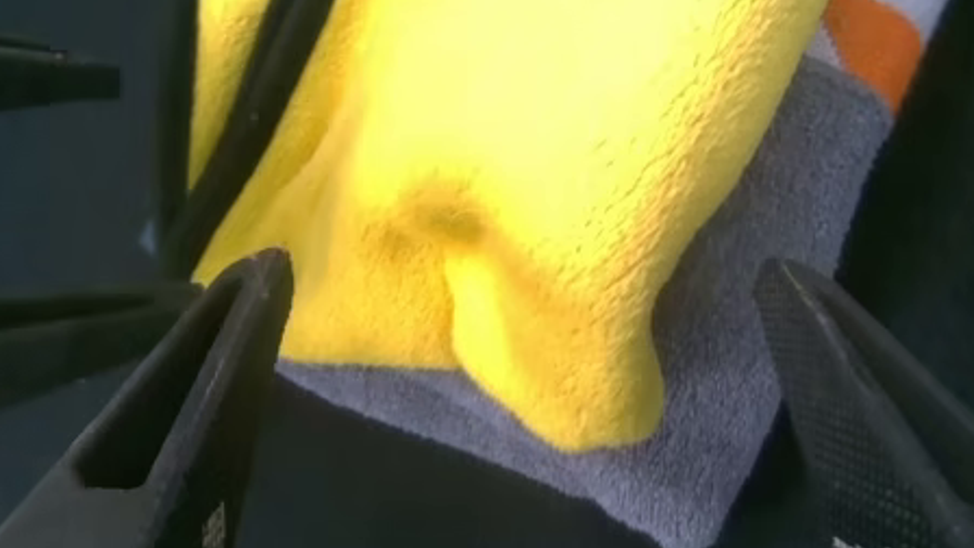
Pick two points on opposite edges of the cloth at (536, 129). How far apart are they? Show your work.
Physical size ≈ 13.1 cm
Edge pixels: (324, 35), (834, 262)
Apparent size = √((834 − 324)² + (262 − 35)²) = 558 px
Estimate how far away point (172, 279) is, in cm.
18.0
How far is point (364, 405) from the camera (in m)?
0.231
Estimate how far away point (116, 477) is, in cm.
8.8
